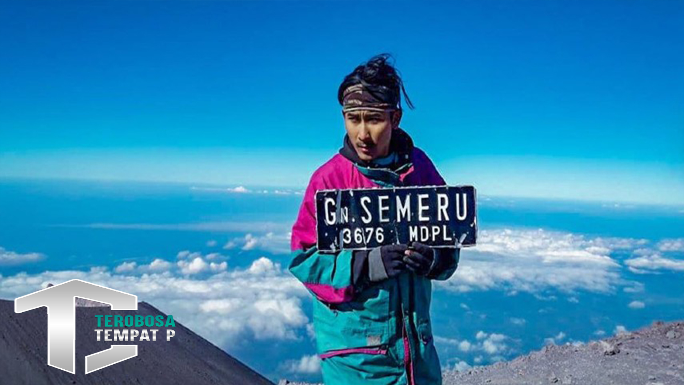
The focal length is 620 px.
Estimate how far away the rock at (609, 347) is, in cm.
725.4
